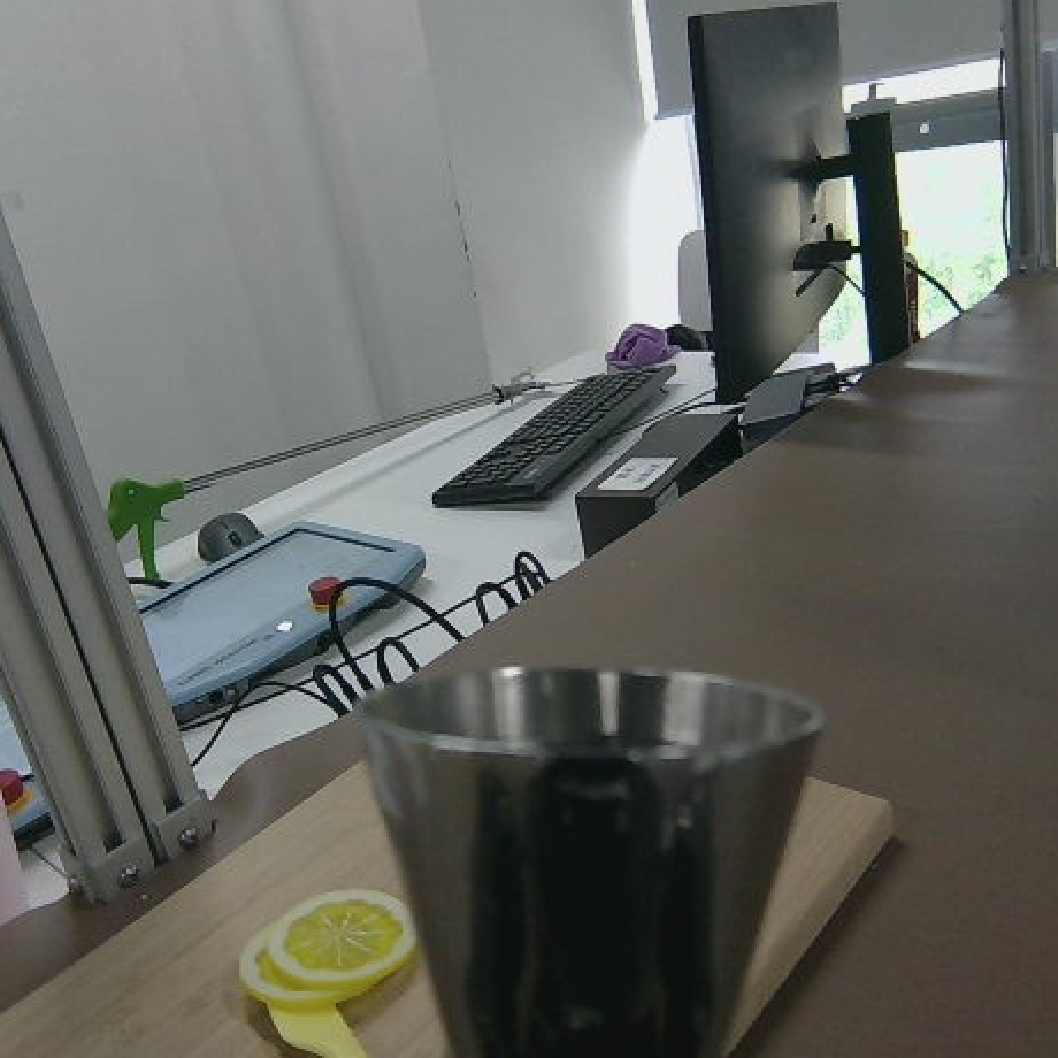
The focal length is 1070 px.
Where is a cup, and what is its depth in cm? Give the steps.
Position in the image: (592, 822)
Endpoints: (399, 862), (776, 862)
Size in the image = 776 − 399 = 377 px
Actual size ≈ 3.6 cm
Distance = focal length × actual size ÷ size in the image = 1070 × 3.6 ÷ 377 = 10.2 cm
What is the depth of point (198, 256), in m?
2.653
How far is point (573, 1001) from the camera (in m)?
0.100
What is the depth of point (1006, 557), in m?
0.648
